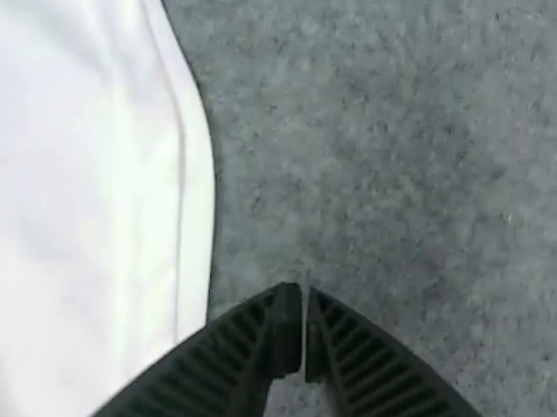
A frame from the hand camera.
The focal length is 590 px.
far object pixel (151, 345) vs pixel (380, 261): Pixel (380, 261).
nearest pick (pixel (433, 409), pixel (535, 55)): Pixel (433, 409).
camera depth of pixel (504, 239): 244 millimetres.
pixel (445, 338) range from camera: 230 millimetres.
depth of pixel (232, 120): 210 millimetres.
